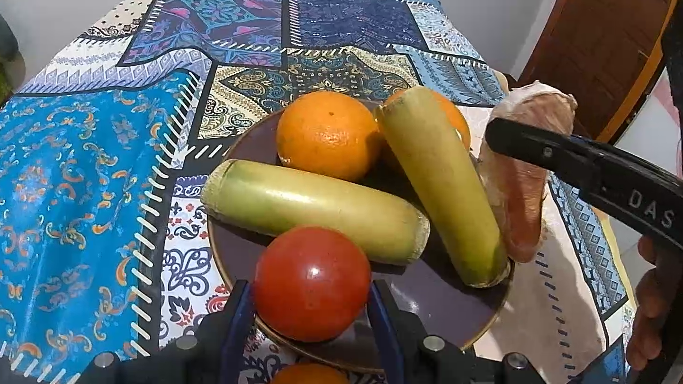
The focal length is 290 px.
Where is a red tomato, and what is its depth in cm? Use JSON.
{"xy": [311, 284], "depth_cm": 9.8}
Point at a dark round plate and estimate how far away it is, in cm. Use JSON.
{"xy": [458, 312], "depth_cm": 13.9}
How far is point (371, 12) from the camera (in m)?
0.370
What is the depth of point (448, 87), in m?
0.311
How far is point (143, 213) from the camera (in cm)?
15.0
